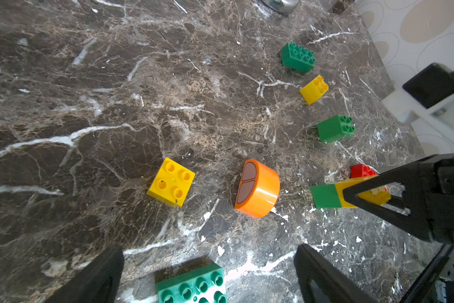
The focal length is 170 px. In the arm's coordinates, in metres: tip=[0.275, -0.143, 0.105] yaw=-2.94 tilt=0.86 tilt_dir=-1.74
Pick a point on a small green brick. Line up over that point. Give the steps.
Small green brick: at (193, 290)
Where the gripper would land: (172, 236)
Gap right in the picture: about 0.019 m
Gap up in the picture: about -0.043 m
Picture right, in the arm's axes = (cos(yaw), sin(yaw)) = (cos(-2.94), sin(-2.94)) = (-0.980, -0.200)
Picture up, in the arm's axes = (-sin(yaw), cos(yaw)) = (0.200, -0.980)
Move = gap right * picture right + gap up * picture up = 0.019 * (-0.980, -0.200) + (-0.043) * (0.200, -0.980) = (-0.027, 0.038) m
Target = tip + move = (0.275, -0.143) + (-0.027, 0.038) = (0.248, -0.105) m
Length of the move = sqrt((-0.027)^2 + 0.038^2) = 0.047 m
Lined up already (within 0.02 m)? 0.047 >= 0.02, so no
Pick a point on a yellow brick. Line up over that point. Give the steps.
Yellow brick: at (169, 188)
Where the gripper would land: (172, 236)
Gap right in the picture: about -0.012 m
Gap up in the picture: about 0.040 m
Picture right, in the arm's axes = (cos(yaw), sin(yaw)) = (cos(-2.94), sin(-2.94)) = (-0.980, -0.200)
Picture up, in the arm's axes = (-sin(yaw), cos(yaw)) = (0.200, -0.980)
Move = gap right * picture right + gap up * picture up = -0.012 * (-0.980, -0.200) + 0.040 * (0.200, -0.980) = (0.020, -0.037) m
Target = tip + move = (0.275, -0.143) + (0.020, -0.037) = (0.295, -0.180) m
Length of the move = sqrt(0.020^2 + (-0.037)^2) = 0.042 m
Lined up already (within 0.02 m)? 0.042 >= 0.02, so no
